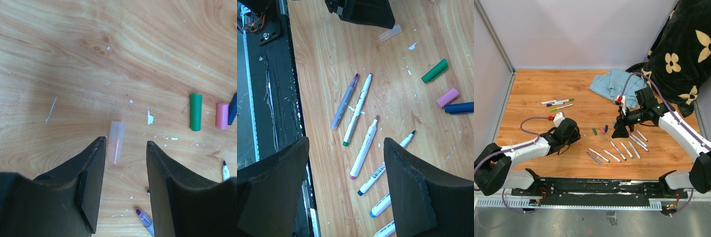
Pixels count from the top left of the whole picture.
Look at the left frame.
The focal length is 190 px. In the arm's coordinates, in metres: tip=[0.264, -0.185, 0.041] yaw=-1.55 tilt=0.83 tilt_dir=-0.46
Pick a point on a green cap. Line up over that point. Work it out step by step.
Green cap: pixel (195, 112)
Where the gripper would land: (110, 135)
Offset right in the image: about 0.095 m
Offset up in the image: about 0.019 m
Image right, in the arm's axes = (cos(yaw), sin(yaw)) = (cos(-1.55), sin(-1.55)) = (0.021, -1.000)
Image up, in the arm's axes = (-sin(yaw), cos(yaw)) = (1.000, 0.021)
Move = offset right * image right + offset up * image up = 0.095 * (0.021, -1.000) + 0.019 * (1.000, 0.021) = (0.021, -0.095) m
Goal = tip + move = (0.264, -0.185) + (0.021, -0.095) = (0.285, -0.280) m
Length of the move = sqrt(0.021^2 + (-0.095)^2) = 0.097 m
Lined up to begin with (within 0.02 m)? 0.097 >= 0.02, so no
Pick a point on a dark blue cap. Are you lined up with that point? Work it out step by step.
Dark blue cap: pixel (235, 107)
Where the gripper would land: (110, 135)
Offset right in the image: about 0.161 m
Offset up in the image: about 0.023 m
Image right, in the arm's axes = (cos(yaw), sin(yaw)) = (cos(-1.55), sin(-1.55)) = (0.021, -1.000)
Image up, in the arm's axes = (-sin(yaw), cos(yaw)) = (1.000, 0.021)
Move = offset right * image right + offset up * image up = 0.161 * (0.021, -1.000) + 0.023 * (1.000, 0.021) = (0.026, -0.161) m
Goal = tip + move = (0.264, -0.185) + (0.026, -0.161) = (0.290, -0.346) m
Length of the move = sqrt(0.026^2 + (-0.161)^2) = 0.163 m
Lined up (within 0.02 m)? 0.163 >= 0.02, so no
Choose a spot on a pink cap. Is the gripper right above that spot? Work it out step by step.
Pink cap: pixel (222, 115)
Where the gripper would land: (110, 135)
Offset right in the image: about 0.137 m
Offset up in the image: about 0.014 m
Image right, in the arm's axes = (cos(yaw), sin(yaw)) = (cos(-1.55), sin(-1.55)) = (0.021, -1.000)
Image up, in the arm's axes = (-sin(yaw), cos(yaw)) = (1.000, 0.021)
Move = offset right * image right + offset up * image up = 0.137 * (0.021, -1.000) + 0.014 * (1.000, 0.021) = (0.017, -0.137) m
Goal = tip + move = (0.264, -0.185) + (0.017, -0.137) = (0.281, -0.322) m
Length of the move = sqrt(0.017^2 + (-0.137)^2) = 0.138 m
Lined up (within 0.02 m)? 0.138 >= 0.02, so no
